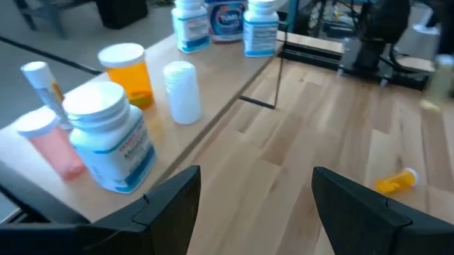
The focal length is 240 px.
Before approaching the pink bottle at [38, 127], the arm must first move 15.9 cm to the left and 0.1 cm up.
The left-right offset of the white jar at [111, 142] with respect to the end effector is 9.9 cm to the left.
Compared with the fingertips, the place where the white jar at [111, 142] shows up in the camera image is higher.
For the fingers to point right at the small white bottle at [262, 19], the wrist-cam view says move up.
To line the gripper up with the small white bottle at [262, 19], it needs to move 2.2 cm to the right.
